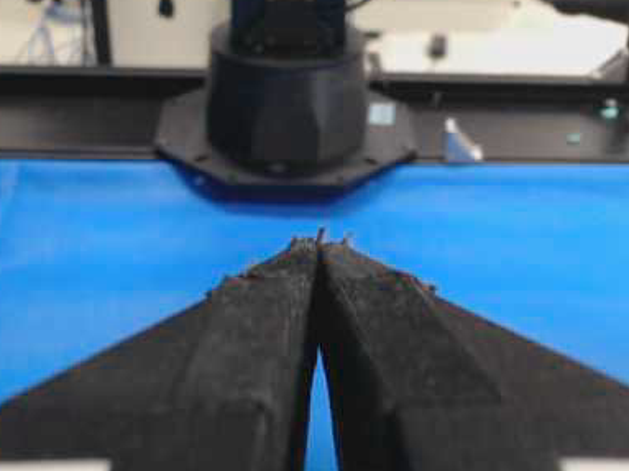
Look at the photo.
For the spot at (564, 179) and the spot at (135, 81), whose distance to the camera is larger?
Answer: spot at (135, 81)
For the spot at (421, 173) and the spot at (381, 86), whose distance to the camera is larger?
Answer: spot at (381, 86)
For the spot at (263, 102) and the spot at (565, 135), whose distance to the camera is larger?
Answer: spot at (565, 135)
